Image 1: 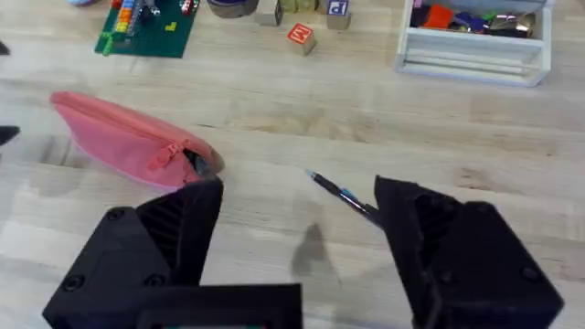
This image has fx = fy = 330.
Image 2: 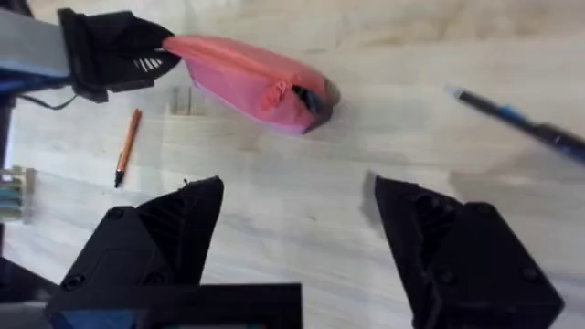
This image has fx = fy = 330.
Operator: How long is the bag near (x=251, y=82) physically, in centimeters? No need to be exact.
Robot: Roughly 23 cm at its longest.
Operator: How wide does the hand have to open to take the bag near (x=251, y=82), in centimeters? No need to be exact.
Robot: Somewhere near 8 cm.
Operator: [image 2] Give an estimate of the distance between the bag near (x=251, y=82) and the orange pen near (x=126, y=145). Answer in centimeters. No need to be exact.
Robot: ~33 cm
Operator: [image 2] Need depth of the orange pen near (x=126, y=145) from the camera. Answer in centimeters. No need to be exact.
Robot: 58 cm, roughly.
